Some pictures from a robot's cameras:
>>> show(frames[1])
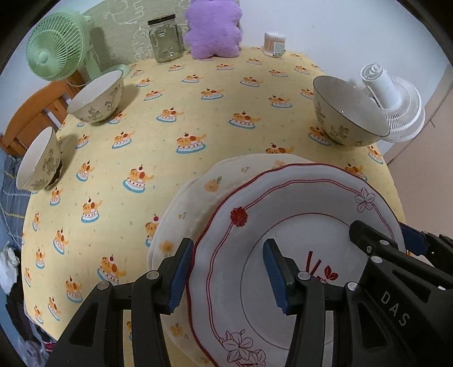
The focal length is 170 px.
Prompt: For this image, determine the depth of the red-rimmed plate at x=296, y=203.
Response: 12.5 centimeters.

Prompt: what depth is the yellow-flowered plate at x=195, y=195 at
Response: 13.9 centimeters.

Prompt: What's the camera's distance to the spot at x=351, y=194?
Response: 11.4 centimeters.

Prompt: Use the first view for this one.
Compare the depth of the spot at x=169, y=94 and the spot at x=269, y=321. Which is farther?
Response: The spot at x=169, y=94.

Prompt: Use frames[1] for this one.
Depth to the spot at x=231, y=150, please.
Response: 20.7 centimeters.

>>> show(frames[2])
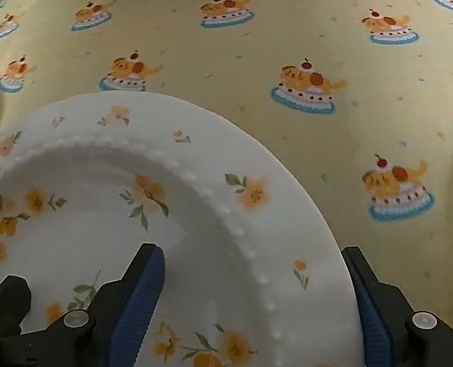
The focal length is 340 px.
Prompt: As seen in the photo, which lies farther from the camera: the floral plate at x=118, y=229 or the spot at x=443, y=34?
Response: The spot at x=443, y=34.

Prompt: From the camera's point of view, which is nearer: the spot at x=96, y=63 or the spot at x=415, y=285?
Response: The spot at x=415, y=285.

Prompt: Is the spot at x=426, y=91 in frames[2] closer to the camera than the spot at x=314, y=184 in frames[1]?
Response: Nope.

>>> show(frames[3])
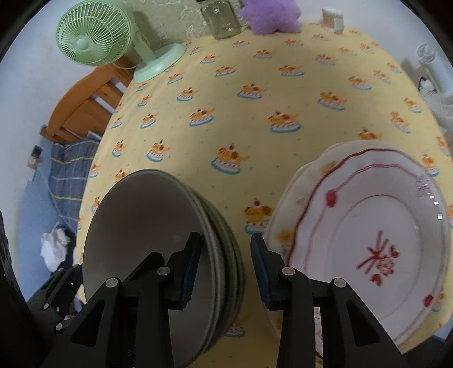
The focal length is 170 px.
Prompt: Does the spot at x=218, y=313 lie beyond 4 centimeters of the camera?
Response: Yep.

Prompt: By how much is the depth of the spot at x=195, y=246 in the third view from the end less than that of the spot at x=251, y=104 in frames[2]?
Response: 8.7 centimeters.

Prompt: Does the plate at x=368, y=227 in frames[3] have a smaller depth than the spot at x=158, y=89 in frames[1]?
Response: Yep.

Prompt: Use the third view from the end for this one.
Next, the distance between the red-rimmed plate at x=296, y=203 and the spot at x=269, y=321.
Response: 9.2 centimeters.

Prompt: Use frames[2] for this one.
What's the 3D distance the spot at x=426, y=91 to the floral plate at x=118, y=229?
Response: 18.6 centimeters.

